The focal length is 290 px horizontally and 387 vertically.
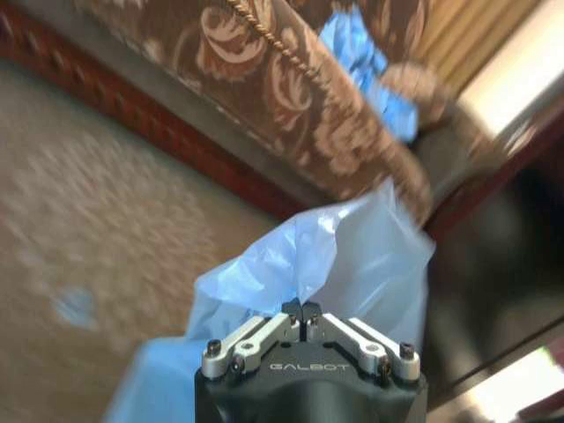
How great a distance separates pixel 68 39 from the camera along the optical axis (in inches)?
22.49

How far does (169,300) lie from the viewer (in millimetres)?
641

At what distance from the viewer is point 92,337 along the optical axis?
502mm

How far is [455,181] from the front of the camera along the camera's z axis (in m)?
1.151

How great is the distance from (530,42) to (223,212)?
2907mm

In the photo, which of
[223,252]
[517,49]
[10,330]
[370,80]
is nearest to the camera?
[10,330]

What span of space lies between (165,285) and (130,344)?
13.2 cm

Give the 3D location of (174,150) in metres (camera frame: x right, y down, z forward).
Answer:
(-0.295, -0.129, 0.746)

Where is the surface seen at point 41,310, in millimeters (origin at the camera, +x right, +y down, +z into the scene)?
(-406, 117, 470)

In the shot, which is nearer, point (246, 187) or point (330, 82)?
point (330, 82)

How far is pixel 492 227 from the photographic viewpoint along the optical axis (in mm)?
585

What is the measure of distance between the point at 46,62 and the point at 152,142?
0.749 feet

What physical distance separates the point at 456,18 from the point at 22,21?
9.814ft

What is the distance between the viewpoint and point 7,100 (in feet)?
1.966

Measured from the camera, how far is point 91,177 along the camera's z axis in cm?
65.1

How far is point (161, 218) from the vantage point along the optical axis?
2.415 ft

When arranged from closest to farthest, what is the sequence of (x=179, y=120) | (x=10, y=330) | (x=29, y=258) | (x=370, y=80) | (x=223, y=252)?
(x=10, y=330) < (x=29, y=258) < (x=179, y=120) < (x=223, y=252) < (x=370, y=80)

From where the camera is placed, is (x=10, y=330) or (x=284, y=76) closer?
(x=10, y=330)

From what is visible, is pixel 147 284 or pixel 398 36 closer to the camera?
pixel 147 284

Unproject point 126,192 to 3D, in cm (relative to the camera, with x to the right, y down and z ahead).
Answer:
(-39.4, -4.3, 70.0)

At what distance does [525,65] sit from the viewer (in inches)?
93.59

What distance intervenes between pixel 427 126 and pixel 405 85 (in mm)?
156

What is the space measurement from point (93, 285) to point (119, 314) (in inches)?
2.44
